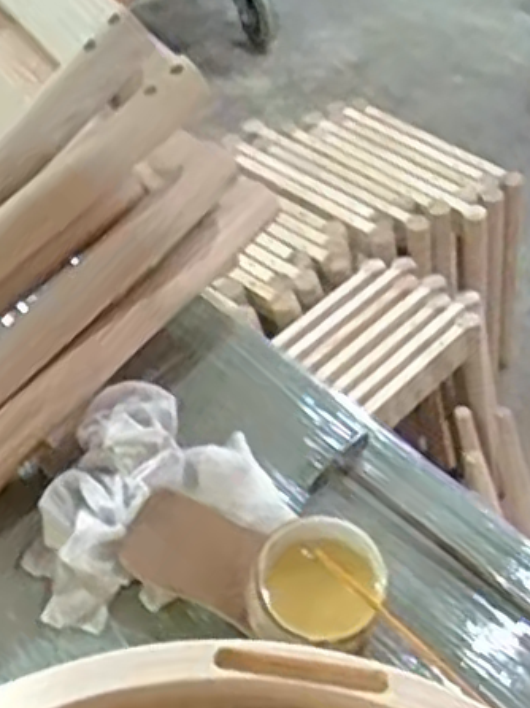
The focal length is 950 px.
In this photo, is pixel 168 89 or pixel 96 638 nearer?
pixel 96 638

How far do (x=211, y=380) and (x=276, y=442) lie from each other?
81 millimetres

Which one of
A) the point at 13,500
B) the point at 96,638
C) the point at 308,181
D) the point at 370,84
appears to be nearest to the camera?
the point at 96,638

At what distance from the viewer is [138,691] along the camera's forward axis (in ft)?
1.55

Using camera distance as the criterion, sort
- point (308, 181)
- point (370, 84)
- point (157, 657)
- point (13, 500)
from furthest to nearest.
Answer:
point (370, 84)
point (308, 181)
point (13, 500)
point (157, 657)

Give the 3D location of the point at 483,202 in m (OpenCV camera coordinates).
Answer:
(0.357, -0.248, 1.554)

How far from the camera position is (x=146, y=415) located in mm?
669

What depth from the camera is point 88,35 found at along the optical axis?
26.75 inches

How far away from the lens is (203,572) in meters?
0.61

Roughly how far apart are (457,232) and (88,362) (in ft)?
3.25

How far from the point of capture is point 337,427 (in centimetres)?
71.8

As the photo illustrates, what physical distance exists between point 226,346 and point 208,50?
2072 millimetres

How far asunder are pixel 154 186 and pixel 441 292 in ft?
2.56

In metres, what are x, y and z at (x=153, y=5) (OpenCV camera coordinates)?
(-0.295, -0.927, 2.613)

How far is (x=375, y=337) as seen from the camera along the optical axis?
1393 mm

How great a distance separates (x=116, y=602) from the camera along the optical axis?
2.043 ft

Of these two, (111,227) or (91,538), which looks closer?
(91,538)

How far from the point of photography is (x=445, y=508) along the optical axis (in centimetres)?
66.0

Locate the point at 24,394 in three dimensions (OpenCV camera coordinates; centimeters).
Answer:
(-16.9, 2.9, 68.5)

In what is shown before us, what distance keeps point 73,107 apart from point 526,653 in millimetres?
478

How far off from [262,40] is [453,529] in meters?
2.27

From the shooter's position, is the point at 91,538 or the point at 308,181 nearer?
the point at 91,538

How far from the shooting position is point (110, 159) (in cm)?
67.7
